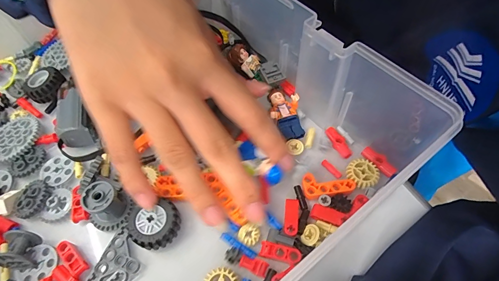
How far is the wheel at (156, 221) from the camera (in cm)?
18.3
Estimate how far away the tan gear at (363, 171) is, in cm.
19.6
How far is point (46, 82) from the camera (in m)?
0.24
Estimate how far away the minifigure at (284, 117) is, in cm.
22.2
